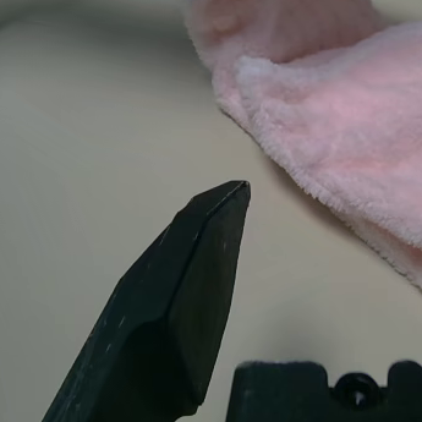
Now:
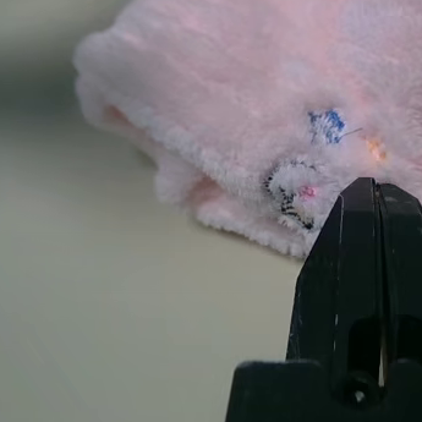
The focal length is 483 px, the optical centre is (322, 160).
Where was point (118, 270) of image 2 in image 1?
[183, 194]
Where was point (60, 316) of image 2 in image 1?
[133, 210]
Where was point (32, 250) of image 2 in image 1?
[121, 160]
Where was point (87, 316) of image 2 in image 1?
[153, 216]
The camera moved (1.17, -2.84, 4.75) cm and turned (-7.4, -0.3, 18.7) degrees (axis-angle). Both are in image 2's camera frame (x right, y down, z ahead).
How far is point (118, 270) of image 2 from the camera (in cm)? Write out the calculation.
Match in image 1: (183, 194)
Lens distortion: small
With the camera's turn undone = (183, 194) rotated by (7.4, 0.3, -18.7) degrees = (195, 175)
Disparity in y = 175 - 270 = -95 px
Pixels from centre = 175 - 160 = 15 px
Depth = (focal length · move down - pixels from centre · move ahead) / disparity = (483 · (-2.84) - 15 · 4.75) / (-95) = (-1371.72 - 71.25) / (-95) = -1442.97 / (-95) = 15.2 cm
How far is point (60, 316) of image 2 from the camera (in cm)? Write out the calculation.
Match in image 1: (133, 210)
Lens distortion: small
With the camera's turn undone = (133, 210) rotated by (7.4, 0.3, -18.7) degrees = (154, 205)
Disparity in y = 205 - 316 = -111 px
Pixels from centre = 205 - 160 = 45 px
Depth = (focal length · move down - pixels from centre · move ahead) / disparity = (483 · (-2.84) - 45 · 4.75) / (-111) = (-1371.72 - 213.75) / (-111) = -1585.47 / (-111) = 14.3 cm
